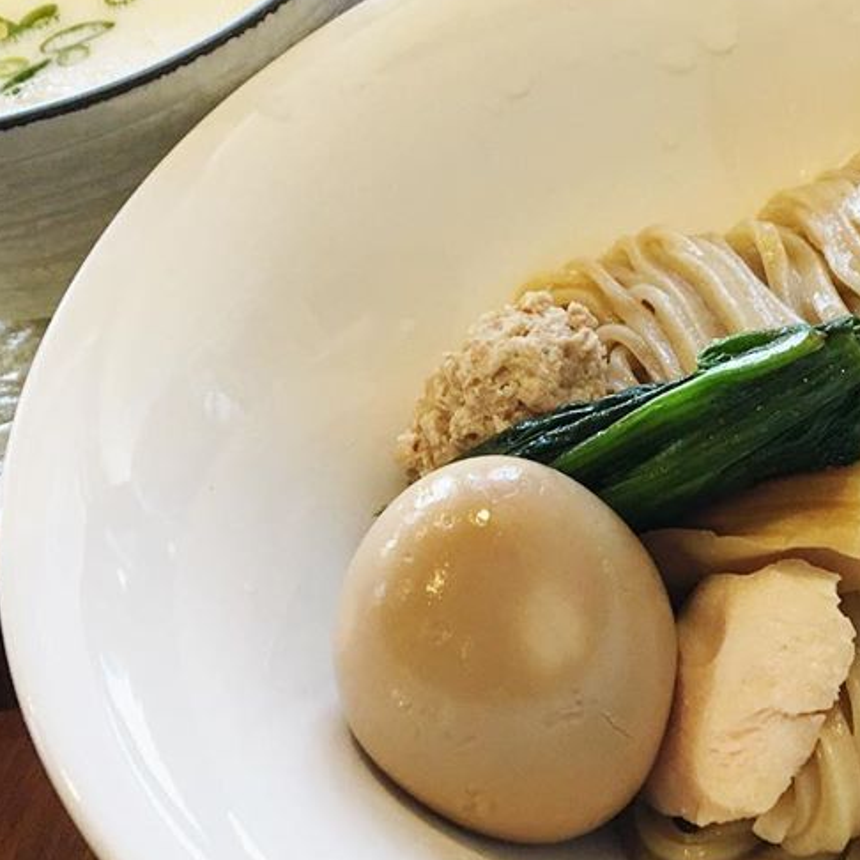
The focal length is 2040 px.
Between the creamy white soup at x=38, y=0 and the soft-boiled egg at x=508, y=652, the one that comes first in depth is the soft-boiled egg.
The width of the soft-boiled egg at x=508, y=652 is 42 mm.
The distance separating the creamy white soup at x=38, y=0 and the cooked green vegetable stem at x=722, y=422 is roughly 150 mm.
